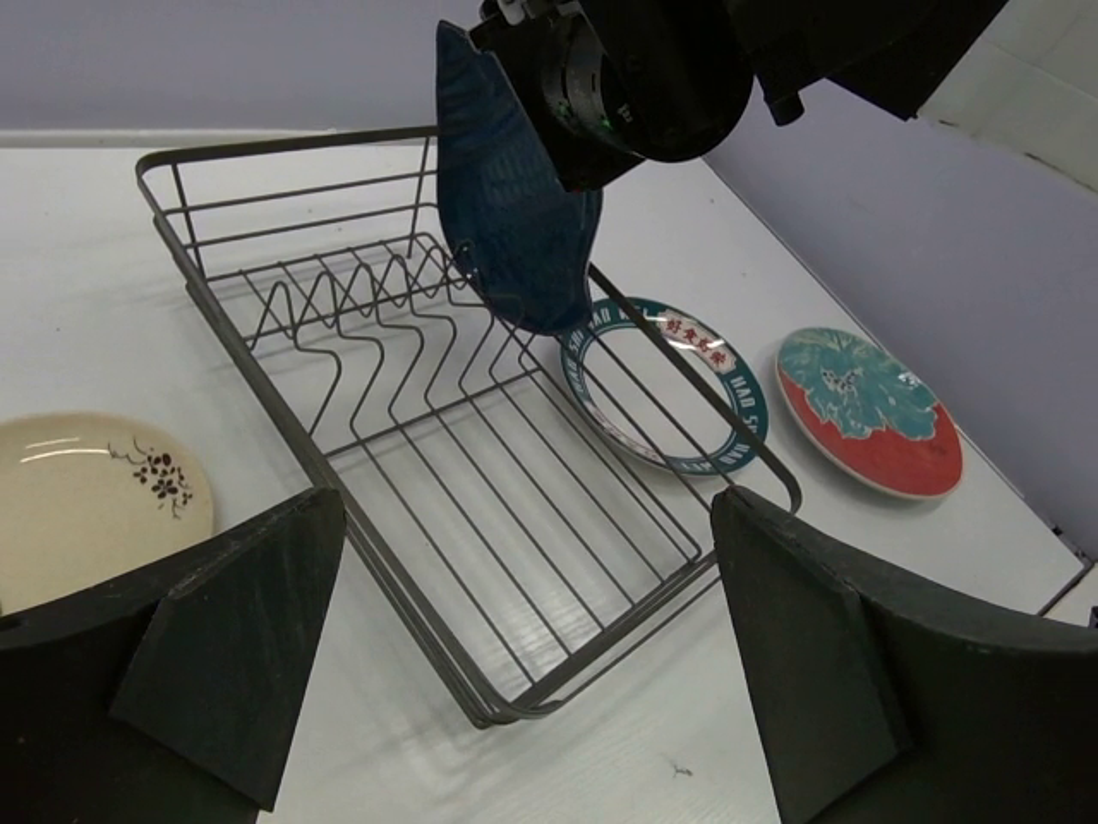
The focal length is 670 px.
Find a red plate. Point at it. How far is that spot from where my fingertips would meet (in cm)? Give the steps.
Where the fingertips would meet: pixel (527, 495), depth ≈ 14.9 cm
Red plate: pixel (867, 412), depth ≈ 68.2 cm
Forward = object depth - fingertip depth = 68.2 - 14.9 = 53.3 cm
Right of the fingertips ≈ 32.5 cm
Down from the fingertips ≈ -2.5 cm
Straight-line distance = sqrt(forward^2 + right^2 + down^2) = sqrt(53.3^2 + 32.5^2 + (-2.5)^2) = 62.5 cm
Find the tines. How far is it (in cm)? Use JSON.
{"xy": [380, 301], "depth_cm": 53.9}
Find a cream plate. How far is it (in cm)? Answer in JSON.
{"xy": [86, 498], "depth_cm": 37.7}
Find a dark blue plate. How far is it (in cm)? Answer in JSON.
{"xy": [515, 206], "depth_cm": 44.0}
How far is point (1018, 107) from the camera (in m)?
0.21
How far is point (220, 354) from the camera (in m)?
0.47
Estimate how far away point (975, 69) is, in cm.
19.9
